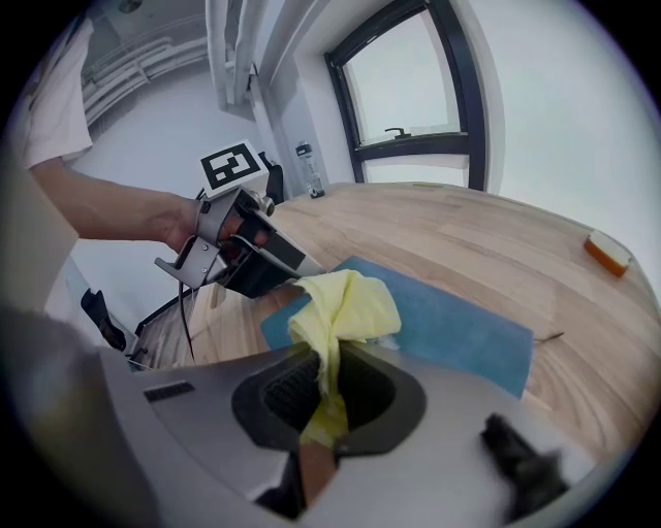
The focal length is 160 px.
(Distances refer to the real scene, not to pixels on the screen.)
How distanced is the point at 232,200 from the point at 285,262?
0.076 metres

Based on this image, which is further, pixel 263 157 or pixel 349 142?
pixel 263 157

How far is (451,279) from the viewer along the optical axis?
0.146m

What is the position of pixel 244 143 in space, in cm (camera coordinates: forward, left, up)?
(13.5, 10.0, 13.5)

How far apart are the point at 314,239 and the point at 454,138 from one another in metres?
0.846

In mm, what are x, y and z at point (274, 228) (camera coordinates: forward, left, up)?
(144, 58, 35)

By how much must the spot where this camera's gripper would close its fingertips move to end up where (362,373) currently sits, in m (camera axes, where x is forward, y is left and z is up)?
(-0.032, -0.023, -0.007)

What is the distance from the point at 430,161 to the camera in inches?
27.88

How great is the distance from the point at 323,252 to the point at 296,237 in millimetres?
116

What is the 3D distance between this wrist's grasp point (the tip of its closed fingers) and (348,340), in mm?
19

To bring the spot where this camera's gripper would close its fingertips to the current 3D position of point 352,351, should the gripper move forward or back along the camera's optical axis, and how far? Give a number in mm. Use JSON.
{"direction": "back", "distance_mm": 22}

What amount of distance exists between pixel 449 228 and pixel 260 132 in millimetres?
2009

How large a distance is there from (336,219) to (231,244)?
273 mm

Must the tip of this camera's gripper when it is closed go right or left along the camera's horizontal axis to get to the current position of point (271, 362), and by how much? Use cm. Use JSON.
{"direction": "left", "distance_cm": 2.5}

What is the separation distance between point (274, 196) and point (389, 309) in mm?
1588

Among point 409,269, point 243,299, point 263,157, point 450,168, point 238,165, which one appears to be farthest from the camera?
point 263,157

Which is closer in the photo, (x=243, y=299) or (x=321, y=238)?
(x=243, y=299)

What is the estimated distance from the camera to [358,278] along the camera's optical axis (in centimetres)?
12.0

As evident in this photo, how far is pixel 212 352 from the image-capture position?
0.470 feet

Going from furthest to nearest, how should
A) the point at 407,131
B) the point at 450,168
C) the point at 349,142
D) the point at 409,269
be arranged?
the point at 349,142
the point at 407,131
the point at 450,168
the point at 409,269

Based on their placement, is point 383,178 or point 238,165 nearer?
point 238,165

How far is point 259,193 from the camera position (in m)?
0.161

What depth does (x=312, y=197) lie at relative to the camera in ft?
2.302

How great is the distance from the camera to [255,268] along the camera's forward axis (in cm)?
17.6

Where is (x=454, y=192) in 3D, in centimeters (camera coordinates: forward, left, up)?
(36.9, -36.1, 21.4)

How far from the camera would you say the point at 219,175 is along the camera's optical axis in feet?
0.380

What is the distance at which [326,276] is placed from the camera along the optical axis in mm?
120
